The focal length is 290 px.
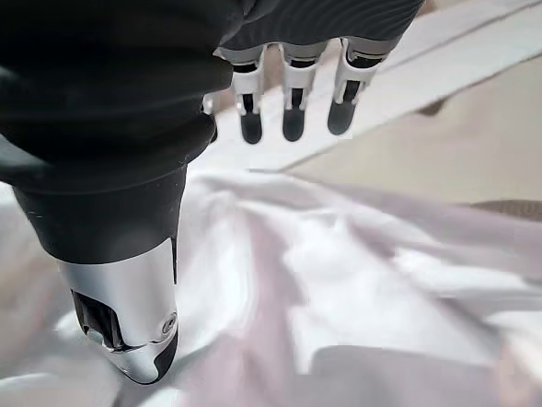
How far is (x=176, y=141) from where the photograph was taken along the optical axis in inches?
2.57

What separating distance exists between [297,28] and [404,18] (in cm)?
3.3

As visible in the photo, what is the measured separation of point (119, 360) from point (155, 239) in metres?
0.046

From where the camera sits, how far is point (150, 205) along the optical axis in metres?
0.070

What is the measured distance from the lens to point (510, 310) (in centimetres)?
14.0

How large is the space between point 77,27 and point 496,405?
0.168m

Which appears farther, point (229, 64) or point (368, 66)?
point (368, 66)

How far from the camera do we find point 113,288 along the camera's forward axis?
0.075 meters

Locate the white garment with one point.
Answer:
(338,290)

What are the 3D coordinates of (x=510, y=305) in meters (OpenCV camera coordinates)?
(0.111, 0.047, 0.142)

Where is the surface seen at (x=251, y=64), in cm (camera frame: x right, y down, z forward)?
(-0.9, -6.5, 13.9)

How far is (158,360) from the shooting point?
0.315ft

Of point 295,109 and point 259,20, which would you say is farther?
point 295,109

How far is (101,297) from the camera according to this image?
0.246 ft

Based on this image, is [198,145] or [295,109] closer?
[198,145]

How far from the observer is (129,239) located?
0.071 m

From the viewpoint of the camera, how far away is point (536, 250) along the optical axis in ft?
0.528

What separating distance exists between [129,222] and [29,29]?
0.139ft
